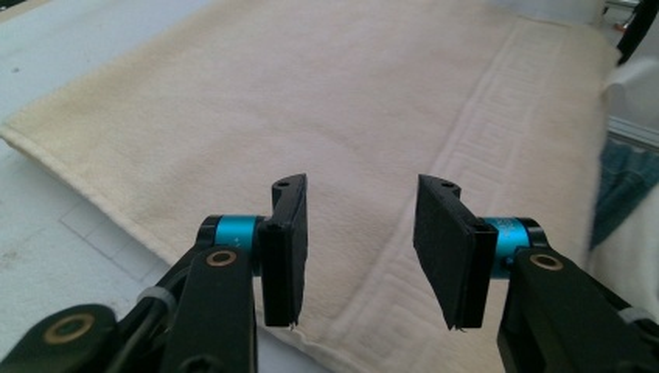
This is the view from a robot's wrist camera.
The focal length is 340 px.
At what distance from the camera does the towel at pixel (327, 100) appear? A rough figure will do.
10 in

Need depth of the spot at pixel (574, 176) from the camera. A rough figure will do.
8 in

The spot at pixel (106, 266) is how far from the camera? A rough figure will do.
7 in

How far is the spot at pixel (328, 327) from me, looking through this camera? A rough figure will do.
6 in

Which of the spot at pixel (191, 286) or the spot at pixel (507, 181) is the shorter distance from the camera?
The spot at pixel (191, 286)

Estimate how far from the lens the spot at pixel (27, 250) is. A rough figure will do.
7 in

